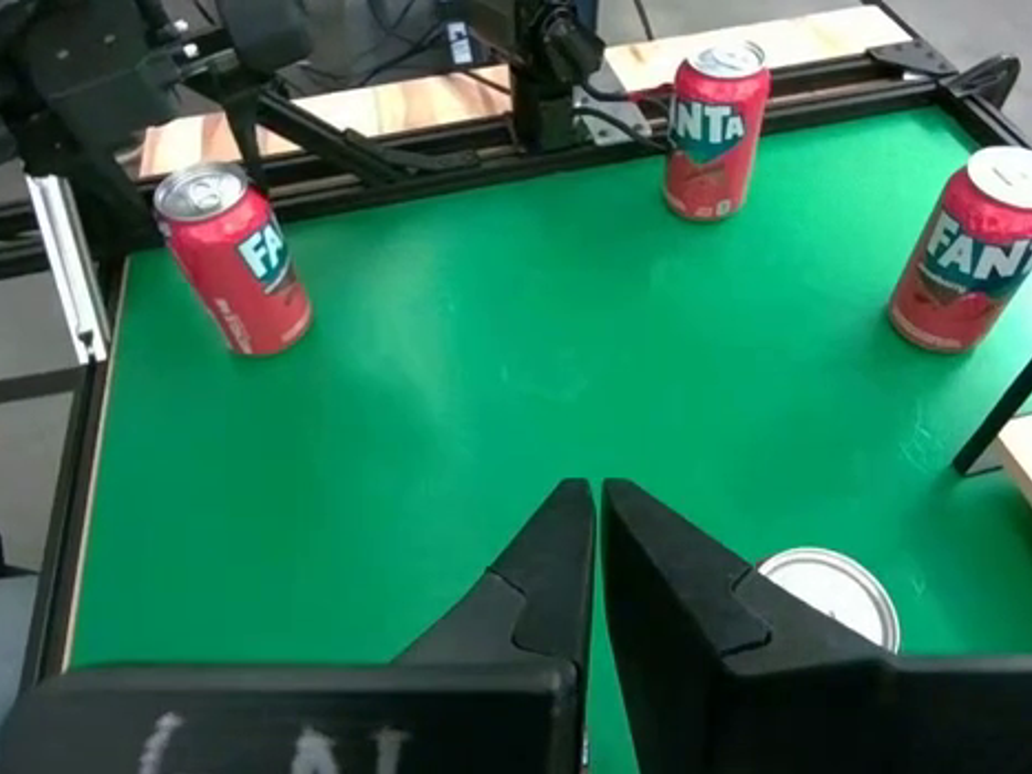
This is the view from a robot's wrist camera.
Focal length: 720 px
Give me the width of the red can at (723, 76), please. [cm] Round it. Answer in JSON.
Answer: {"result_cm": 6}
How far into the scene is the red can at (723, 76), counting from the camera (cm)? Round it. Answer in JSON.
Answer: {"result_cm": 47}
